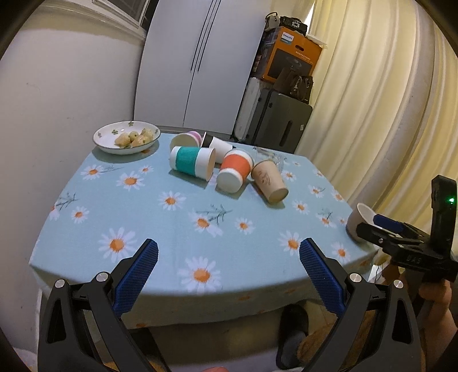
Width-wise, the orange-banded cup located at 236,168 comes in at 6 centimetres.
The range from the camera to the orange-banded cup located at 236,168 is 37 centimetres.
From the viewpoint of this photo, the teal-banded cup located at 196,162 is 36 centimetres away.
